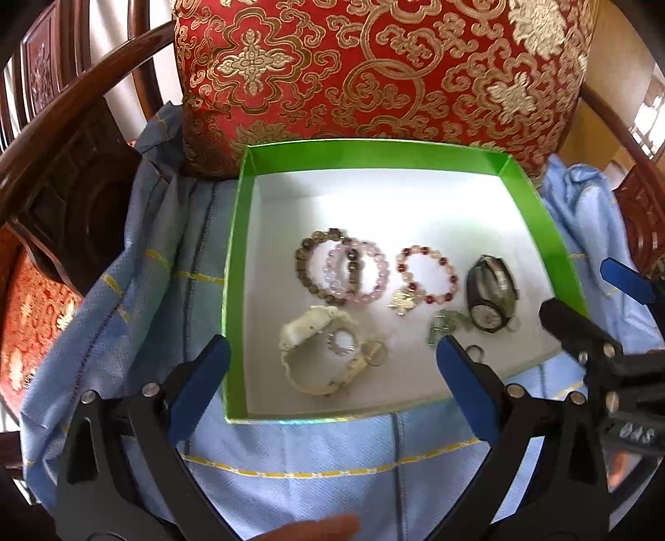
point <150, 140> depth (from camera): 8 inches.
point <201, 202> z distance from camera: 9 inches.
range point <201, 202> to point <235, 430>: 9 inches.
estimated depth of point <211, 135>: 8 inches.
spatial distance point <150, 140> to point <452, 67>: 12 inches.
viewer distance to point <469, 432>: 6 inches.
depth to point <452, 67>: 6 inches.
